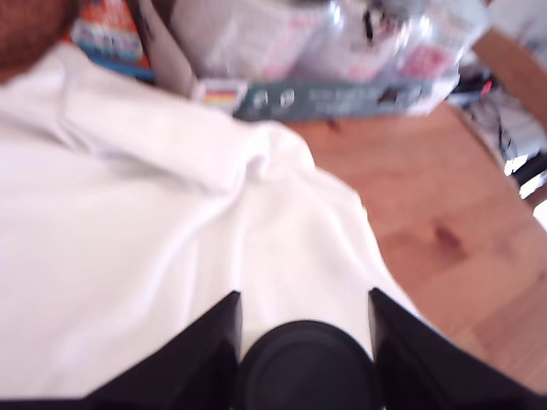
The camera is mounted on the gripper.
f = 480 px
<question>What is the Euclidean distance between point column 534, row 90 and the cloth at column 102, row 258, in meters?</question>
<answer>0.618</answer>
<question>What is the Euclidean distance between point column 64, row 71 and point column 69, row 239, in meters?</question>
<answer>0.129</answer>
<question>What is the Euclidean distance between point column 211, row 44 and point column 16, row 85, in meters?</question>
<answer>0.136</answer>
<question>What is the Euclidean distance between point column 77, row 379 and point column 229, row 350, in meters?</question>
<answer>0.160</answer>
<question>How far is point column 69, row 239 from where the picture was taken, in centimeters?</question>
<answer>27.9</answer>
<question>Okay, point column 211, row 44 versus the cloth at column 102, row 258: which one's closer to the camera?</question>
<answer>cloth at column 102, row 258</answer>
